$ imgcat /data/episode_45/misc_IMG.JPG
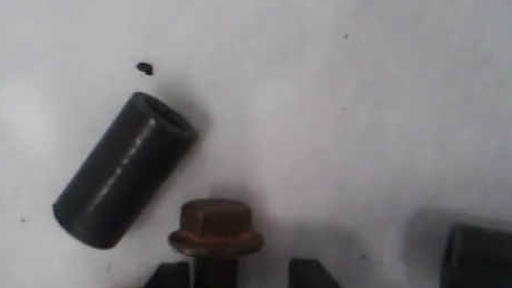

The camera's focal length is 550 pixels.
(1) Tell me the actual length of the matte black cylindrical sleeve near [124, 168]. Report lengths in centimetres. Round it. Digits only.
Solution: 3
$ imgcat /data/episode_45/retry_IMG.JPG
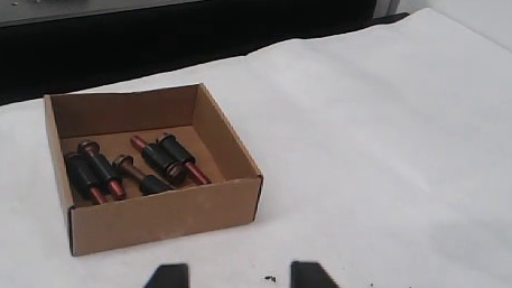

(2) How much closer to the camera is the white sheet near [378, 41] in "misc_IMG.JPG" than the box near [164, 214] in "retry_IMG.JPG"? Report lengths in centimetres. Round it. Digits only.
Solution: 30
